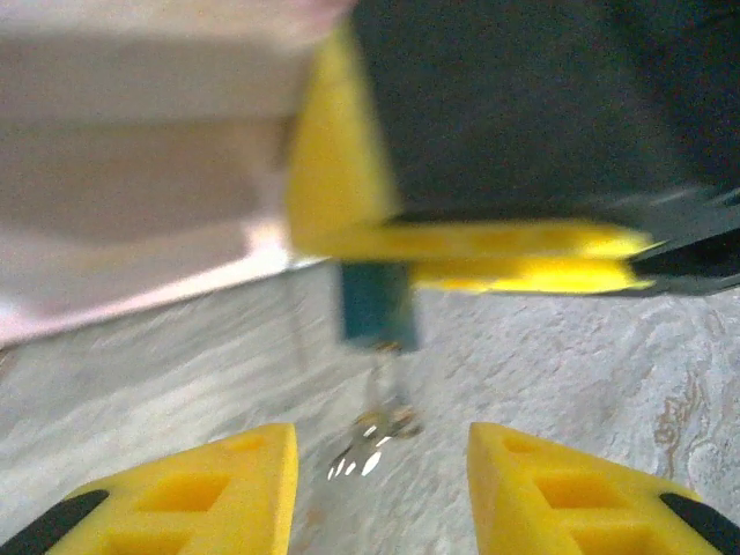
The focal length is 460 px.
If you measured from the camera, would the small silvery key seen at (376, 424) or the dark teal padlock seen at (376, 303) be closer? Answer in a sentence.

The dark teal padlock is closer to the camera.

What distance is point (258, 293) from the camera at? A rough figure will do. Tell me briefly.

6 in.

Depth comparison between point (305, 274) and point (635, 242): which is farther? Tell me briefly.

Looks like point (305, 274).

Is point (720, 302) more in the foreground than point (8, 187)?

no

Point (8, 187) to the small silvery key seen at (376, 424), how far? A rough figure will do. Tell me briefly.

4 in

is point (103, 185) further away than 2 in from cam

yes

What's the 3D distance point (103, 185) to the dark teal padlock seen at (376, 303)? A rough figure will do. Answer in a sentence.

My estimate is 2 in.

